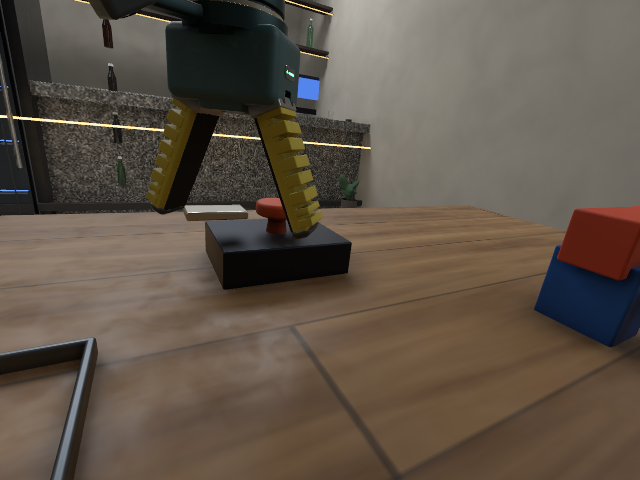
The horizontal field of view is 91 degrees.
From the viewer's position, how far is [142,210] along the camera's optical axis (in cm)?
287.7

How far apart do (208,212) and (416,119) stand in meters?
3.048

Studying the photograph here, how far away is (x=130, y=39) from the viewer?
13.243 ft

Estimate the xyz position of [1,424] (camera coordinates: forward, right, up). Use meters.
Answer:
(0.142, -0.143, -0.083)

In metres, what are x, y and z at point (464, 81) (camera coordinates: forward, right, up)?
(2.484, 1.133, 1.243)

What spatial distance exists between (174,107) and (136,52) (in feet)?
7.543

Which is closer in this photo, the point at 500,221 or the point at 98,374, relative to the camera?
the point at 98,374

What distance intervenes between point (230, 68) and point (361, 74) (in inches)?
154.14

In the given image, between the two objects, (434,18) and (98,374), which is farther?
(434,18)

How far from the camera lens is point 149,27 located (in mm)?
4085

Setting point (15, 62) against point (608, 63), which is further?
point (15, 62)

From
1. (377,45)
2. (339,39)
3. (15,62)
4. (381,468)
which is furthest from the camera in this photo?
(339,39)

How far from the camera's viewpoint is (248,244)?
11.43 inches

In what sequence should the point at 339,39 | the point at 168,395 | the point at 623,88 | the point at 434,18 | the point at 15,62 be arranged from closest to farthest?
the point at 168,395, the point at 623,88, the point at 15,62, the point at 434,18, the point at 339,39

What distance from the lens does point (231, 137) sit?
3.026 m

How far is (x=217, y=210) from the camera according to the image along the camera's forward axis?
293mm

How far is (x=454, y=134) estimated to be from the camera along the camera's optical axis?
2.595 m

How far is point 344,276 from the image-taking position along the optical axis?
12.92 inches

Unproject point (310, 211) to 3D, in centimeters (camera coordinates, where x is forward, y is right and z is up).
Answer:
(22.8, -0.7, 2.1)

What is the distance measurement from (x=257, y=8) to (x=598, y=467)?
303 millimetres

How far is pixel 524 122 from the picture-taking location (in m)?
2.111

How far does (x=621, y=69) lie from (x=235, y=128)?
2.752m

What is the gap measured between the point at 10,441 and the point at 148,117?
3068 millimetres
